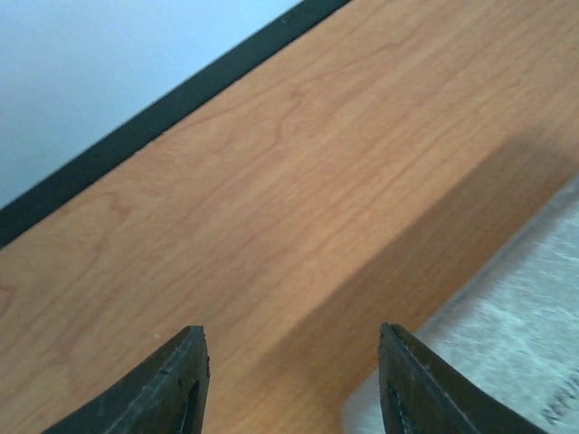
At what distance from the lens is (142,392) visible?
60mm

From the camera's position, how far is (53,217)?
0.16 metres

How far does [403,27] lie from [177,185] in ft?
0.48

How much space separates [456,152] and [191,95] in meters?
0.14

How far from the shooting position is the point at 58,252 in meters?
0.16

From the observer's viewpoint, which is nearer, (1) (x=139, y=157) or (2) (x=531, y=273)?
(2) (x=531, y=273)

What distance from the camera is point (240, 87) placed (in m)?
0.18

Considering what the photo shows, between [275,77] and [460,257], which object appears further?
[275,77]

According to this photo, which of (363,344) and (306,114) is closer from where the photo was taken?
(363,344)

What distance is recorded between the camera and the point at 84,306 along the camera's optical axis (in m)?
0.15

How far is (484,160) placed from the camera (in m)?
0.17

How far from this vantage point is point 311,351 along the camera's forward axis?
0.14 m

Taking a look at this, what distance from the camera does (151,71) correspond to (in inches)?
7.31

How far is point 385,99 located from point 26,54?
0.533 feet

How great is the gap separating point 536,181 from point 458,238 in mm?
48

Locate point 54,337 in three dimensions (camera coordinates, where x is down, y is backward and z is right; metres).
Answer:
(0.050, -0.147, -0.097)

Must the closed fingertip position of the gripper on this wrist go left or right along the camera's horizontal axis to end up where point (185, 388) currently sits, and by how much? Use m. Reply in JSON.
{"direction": "left", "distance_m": 0.025}

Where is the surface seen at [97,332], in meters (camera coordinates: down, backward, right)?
(0.048, -0.147, -0.079)

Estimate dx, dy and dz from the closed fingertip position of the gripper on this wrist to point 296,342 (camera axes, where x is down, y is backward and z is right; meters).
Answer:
(0.015, -0.048, 0.003)

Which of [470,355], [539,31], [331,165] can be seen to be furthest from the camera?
[539,31]

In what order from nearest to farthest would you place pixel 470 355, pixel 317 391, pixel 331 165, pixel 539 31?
pixel 470 355 → pixel 317 391 → pixel 331 165 → pixel 539 31

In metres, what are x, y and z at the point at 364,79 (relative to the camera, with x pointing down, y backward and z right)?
(-0.071, -0.181, 0.040)

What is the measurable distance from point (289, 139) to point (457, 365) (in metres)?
0.12

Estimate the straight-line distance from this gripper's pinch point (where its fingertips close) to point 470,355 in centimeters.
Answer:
5.7

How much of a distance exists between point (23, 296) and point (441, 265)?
0.597ft

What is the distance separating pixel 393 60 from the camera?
18.4 centimetres

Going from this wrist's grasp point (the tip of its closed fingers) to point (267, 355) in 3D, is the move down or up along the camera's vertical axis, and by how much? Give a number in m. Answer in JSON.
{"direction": "down", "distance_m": 0.021}
